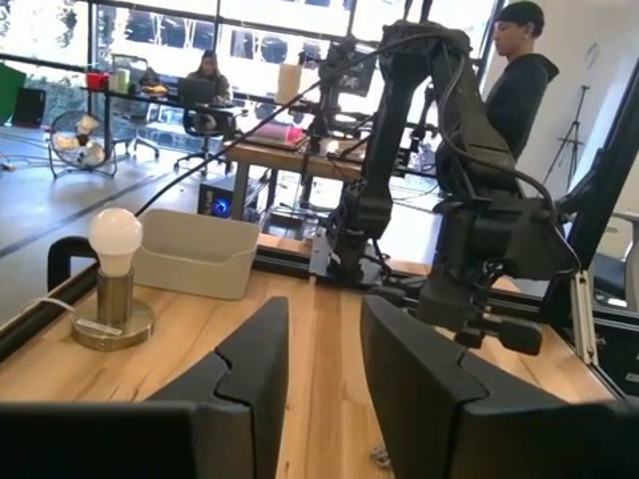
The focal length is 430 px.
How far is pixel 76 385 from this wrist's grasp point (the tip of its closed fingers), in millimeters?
409

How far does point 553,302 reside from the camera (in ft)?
2.451

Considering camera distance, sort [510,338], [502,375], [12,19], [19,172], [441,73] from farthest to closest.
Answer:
[12,19] → [19,172] → [441,73] → [510,338] → [502,375]

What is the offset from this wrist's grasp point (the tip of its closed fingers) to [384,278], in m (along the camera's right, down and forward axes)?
(0.109, 0.049, 0.654)

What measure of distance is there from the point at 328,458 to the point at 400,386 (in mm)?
360

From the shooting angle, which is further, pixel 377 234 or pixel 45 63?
pixel 45 63

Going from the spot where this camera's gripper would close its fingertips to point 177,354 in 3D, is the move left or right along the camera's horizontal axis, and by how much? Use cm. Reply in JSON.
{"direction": "left", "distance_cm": 16.8}

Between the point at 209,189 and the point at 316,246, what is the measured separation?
191.6cm

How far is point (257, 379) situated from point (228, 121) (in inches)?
143.12

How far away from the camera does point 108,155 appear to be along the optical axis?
3.922 m

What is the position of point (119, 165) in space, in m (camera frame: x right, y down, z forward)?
(-2.089, -0.769, 4.343)

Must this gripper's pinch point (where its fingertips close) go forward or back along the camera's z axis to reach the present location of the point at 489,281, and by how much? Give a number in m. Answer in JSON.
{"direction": "forward", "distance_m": 0.345}

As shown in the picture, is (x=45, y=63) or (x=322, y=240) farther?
(x=45, y=63)

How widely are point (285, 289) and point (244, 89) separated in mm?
4090

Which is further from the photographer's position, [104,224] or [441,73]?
[441,73]

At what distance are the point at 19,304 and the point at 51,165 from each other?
7.951ft

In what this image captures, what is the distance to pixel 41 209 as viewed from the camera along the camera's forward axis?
3035mm

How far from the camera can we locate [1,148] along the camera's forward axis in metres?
4.100

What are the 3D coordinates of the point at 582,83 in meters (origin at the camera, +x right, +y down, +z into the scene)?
(2.597, -1.551, 4.458)

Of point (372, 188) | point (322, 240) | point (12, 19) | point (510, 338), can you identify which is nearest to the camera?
point (510, 338)

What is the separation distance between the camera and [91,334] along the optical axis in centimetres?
46.7

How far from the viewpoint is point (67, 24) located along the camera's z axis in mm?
4200

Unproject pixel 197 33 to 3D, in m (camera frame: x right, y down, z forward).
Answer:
(-1.224, -2.059, 4.237)

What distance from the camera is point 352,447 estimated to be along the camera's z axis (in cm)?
41.3

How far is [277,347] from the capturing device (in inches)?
3.03

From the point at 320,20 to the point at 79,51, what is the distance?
8.181ft

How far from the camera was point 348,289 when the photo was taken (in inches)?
29.29
